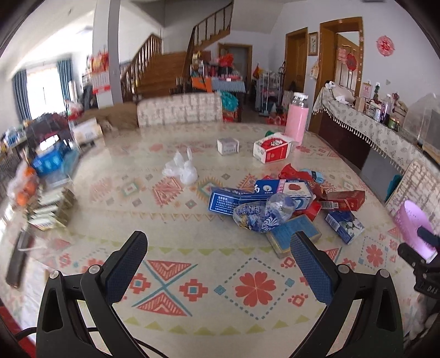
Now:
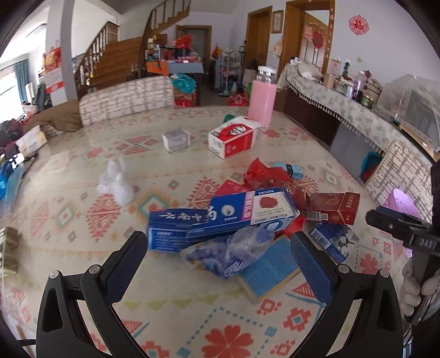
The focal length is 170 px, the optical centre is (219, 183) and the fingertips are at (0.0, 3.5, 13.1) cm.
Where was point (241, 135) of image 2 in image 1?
[279, 146]
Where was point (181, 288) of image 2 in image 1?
[227, 241]
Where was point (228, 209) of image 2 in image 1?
[267, 187]
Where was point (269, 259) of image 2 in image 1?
[292, 226]
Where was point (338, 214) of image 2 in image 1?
[345, 202]
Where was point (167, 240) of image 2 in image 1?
[224, 204]
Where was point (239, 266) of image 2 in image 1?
[272, 221]
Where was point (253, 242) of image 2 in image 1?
[283, 204]
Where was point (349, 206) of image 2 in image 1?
[354, 196]
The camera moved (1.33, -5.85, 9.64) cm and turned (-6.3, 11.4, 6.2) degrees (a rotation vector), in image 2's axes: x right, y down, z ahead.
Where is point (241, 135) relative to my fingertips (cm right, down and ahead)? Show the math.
Match in image 1: (279, 146)
Lens distortion: too large to triangulate
Depth by eye: about 33.3 cm
Right of the camera: about 4.6 cm
Down from the camera: about -9.7 cm
Offset = (right, down, depth) - fingertips = (4.6, -9.7, 33.3) - (0.0, 3.5, 13.1) = (4.6, -13.2, 20.2) cm
Between the fingers? no
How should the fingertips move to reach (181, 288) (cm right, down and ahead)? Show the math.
Match in image 1: (227, 241)
Lens distortion: too large to triangulate
Depth by eye: about 16.6 cm
Right of the camera: about -4.5 cm
Down from the camera: about 12.2 cm
Offset = (right, down, depth) - fingertips = (-4.5, 12.2, 16.6) - (0.0, 3.5, 13.1) = (-4.5, 8.7, 3.5) cm
Between the fingers? no
